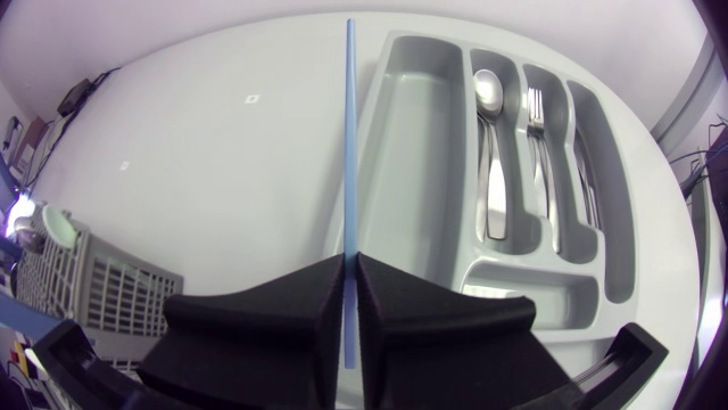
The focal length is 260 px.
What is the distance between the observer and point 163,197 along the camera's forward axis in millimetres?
243

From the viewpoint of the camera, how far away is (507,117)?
233mm

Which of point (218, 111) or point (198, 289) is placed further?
point (218, 111)

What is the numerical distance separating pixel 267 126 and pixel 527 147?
274mm

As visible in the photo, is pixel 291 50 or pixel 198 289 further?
pixel 291 50

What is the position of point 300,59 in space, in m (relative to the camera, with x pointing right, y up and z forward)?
(-0.076, 0.191, 0.335)

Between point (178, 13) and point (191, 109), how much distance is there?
369 millimetres

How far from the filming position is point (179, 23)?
0.426 meters

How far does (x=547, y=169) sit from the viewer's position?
212 mm

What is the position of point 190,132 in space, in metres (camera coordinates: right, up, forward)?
(-0.216, 0.079, 0.288)

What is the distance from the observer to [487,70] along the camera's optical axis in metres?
0.249

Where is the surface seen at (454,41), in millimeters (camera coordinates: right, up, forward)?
(112, 168, 238)

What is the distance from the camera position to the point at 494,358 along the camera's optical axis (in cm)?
3.6

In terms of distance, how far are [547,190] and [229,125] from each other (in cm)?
36.1

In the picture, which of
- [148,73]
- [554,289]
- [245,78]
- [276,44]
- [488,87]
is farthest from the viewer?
[148,73]

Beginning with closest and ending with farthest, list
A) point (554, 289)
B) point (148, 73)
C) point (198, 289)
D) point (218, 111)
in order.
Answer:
point (554, 289), point (198, 289), point (218, 111), point (148, 73)

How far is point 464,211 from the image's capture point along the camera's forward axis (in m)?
0.158

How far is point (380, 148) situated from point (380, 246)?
9.1cm

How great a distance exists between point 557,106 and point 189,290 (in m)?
0.433

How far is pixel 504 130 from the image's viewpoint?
237 millimetres

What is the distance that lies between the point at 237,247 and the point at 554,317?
0.279 meters

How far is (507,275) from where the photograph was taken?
151 millimetres

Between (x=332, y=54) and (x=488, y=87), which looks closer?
(x=488, y=87)
